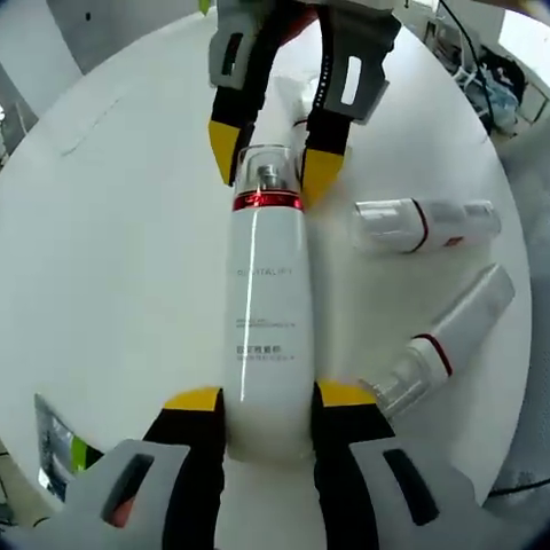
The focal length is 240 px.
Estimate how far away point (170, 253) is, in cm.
15.4
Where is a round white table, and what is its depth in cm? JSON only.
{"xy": [94, 264], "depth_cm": 15.9}
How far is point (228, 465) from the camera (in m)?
0.106
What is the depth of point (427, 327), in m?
0.122
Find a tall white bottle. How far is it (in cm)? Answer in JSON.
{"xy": [266, 309], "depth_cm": 9.9}
